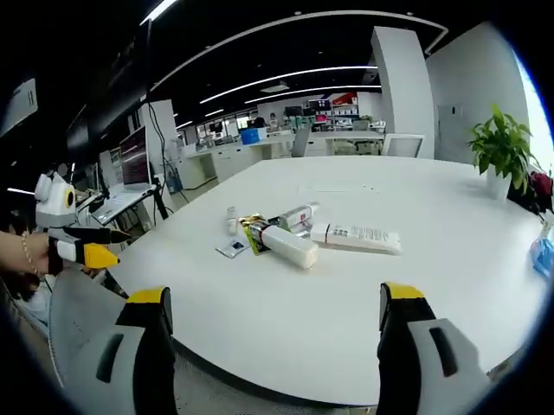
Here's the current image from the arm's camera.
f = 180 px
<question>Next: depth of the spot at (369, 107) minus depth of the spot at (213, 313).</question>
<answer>443 centimeters behind.</answer>
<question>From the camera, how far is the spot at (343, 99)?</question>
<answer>490 centimeters or so.</answer>
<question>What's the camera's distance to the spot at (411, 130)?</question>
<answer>The depth is 185 centimeters.</answer>
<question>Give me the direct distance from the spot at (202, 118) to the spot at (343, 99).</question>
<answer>Roughly 462 centimeters in a straight line.</answer>
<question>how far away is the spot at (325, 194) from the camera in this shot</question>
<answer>The camera is 57 centimeters from the spot at (325, 194).</answer>
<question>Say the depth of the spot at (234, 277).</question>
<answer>It's about 31 centimeters away.</answer>
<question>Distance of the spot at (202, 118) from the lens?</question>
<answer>That's 505 centimeters.</answer>
